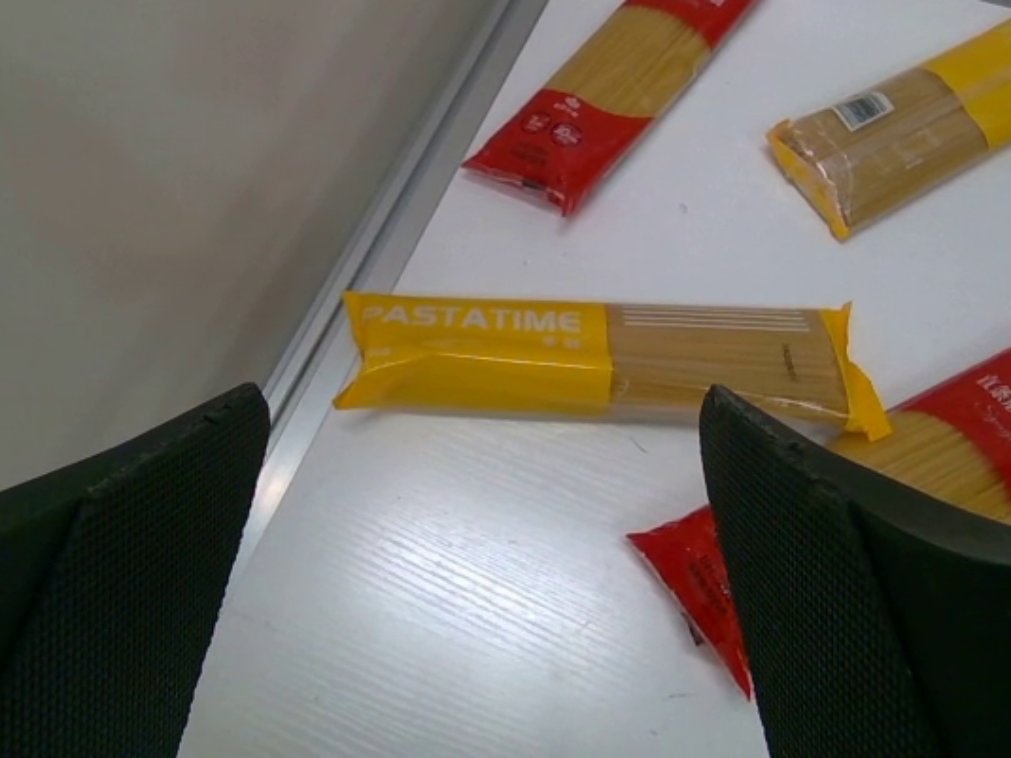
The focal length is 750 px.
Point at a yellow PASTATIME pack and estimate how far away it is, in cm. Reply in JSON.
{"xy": [435, 352], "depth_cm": 42.0}
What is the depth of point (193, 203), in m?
0.417
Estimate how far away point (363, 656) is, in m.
0.388
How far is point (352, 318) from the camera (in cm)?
44.8
